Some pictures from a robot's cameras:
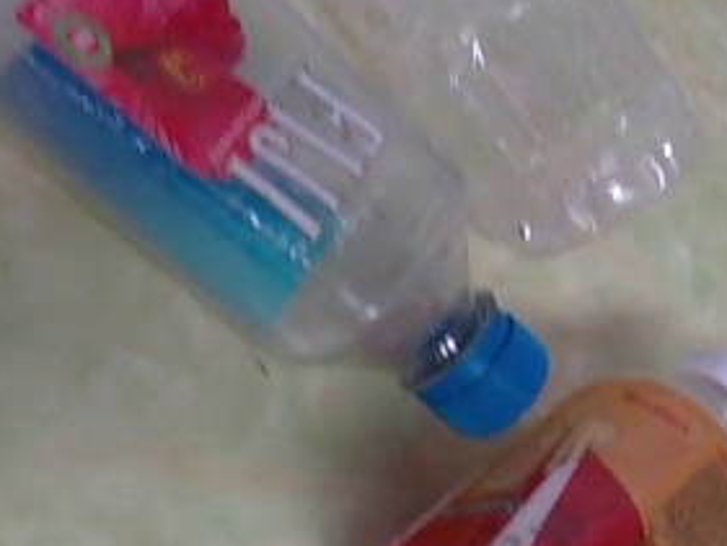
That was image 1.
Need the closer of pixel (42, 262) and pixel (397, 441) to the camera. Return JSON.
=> {"result": "pixel (42, 262)"}
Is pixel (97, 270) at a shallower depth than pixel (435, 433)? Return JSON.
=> {"result": true}
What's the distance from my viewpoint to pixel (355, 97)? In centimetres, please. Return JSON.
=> {"result_cm": 22.1}
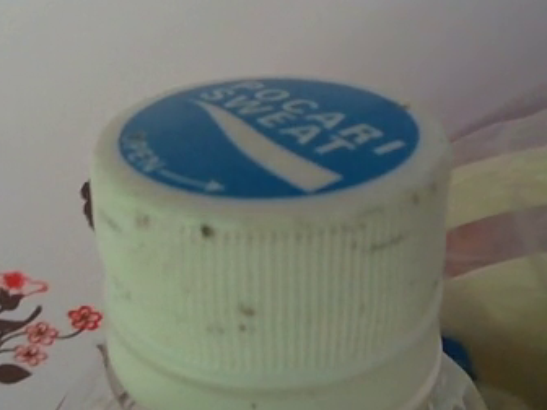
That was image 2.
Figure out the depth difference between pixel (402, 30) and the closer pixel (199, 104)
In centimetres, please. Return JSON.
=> {"result_cm": 21.3}
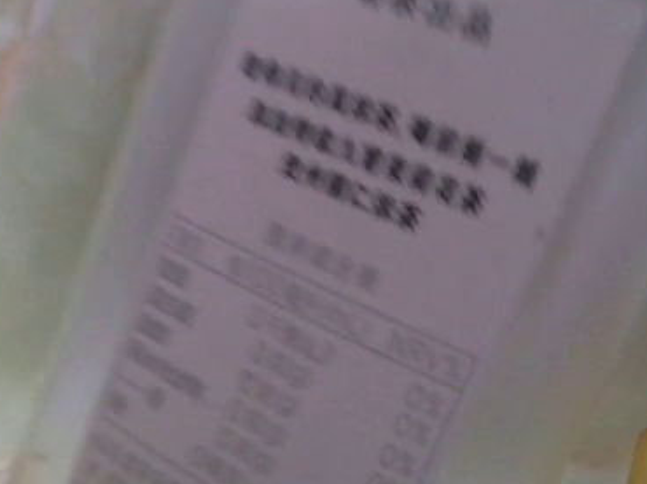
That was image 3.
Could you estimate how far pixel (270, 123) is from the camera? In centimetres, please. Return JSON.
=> {"result_cm": 6.0}
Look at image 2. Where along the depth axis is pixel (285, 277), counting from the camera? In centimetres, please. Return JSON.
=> {"result_cm": 6.0}
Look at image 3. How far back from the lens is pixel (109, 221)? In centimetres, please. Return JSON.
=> {"result_cm": 13.1}
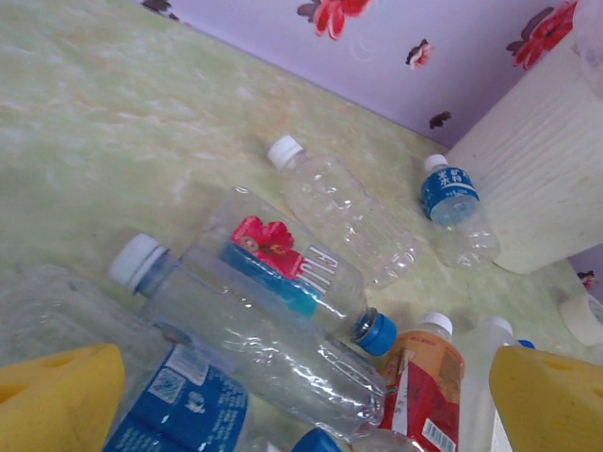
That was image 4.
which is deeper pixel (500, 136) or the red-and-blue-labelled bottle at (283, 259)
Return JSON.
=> {"result": "pixel (500, 136)"}
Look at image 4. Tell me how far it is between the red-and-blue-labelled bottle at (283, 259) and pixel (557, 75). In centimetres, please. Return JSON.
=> {"result_cm": 39.4}
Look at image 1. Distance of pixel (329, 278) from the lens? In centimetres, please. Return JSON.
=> {"result_cm": 21.1}
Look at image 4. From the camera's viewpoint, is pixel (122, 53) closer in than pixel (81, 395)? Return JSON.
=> {"result": false}
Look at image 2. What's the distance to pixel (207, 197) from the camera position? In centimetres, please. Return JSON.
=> {"result_cm": 6.0}
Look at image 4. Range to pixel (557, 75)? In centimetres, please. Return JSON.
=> {"result_cm": 41.5}
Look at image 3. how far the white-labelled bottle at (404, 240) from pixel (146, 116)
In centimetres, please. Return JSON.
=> {"result_cm": 8.3}
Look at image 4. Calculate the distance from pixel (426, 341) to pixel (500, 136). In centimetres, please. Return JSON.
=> {"result_cm": 31.9}
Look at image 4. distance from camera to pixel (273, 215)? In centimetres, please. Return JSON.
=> {"result_cm": 27.0}
